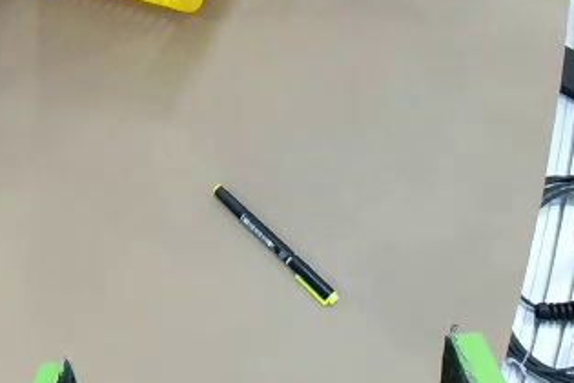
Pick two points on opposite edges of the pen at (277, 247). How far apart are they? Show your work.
True size ≈ 13.4 cm
Endpoints: (216, 186), (333, 303)
Size in pixels = √((333 - 216)² + (303 - 186)²) = 165 px
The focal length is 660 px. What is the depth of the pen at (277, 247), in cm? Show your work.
Distance = focal length × true size / size in pixels = 660 × 13.4 / 165 = 53.6 cm
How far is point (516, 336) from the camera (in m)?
0.602
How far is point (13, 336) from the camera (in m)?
0.503
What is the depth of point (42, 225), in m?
0.543
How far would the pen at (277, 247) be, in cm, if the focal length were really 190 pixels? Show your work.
Distance = focal length × true size / size in pixels = 190 × 13.4 / 165 = 15.4 cm
